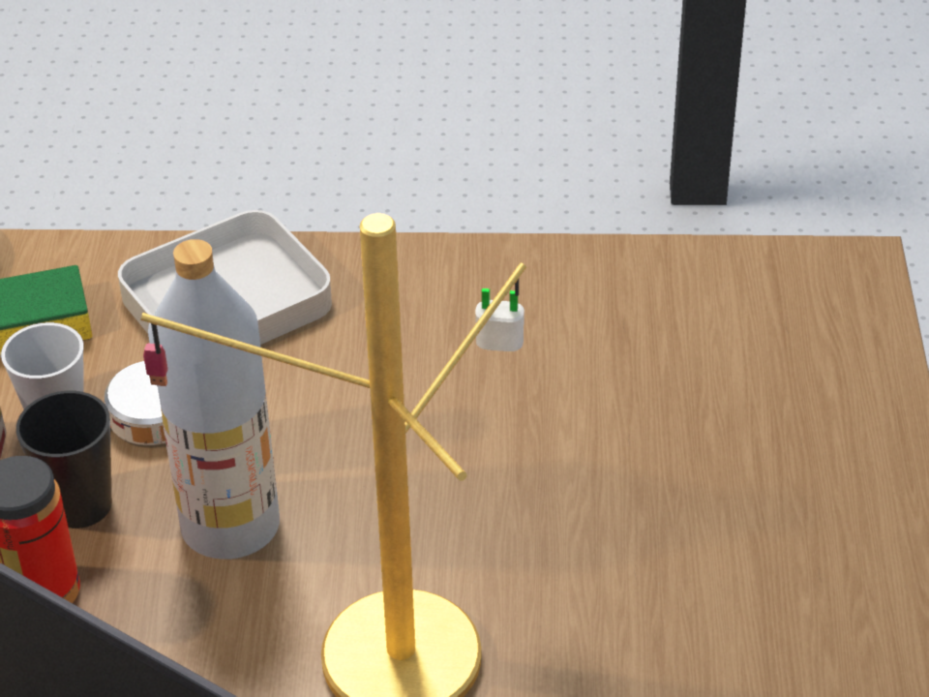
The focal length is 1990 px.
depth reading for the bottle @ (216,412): 1.61 m
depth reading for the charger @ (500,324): 1.55 m
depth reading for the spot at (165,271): 2.00 m
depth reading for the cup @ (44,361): 1.85 m
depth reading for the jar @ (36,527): 1.60 m
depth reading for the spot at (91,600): 1.69 m
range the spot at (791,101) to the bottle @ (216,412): 1.96 m
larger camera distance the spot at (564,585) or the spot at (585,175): The spot at (585,175)
